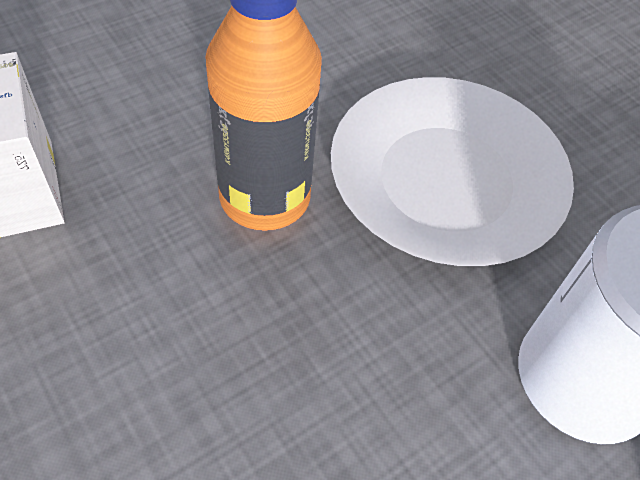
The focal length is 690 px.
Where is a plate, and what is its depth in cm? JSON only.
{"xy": [452, 171], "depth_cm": 43.8}
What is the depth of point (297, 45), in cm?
31.5
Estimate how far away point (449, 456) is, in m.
0.340
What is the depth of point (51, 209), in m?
0.388
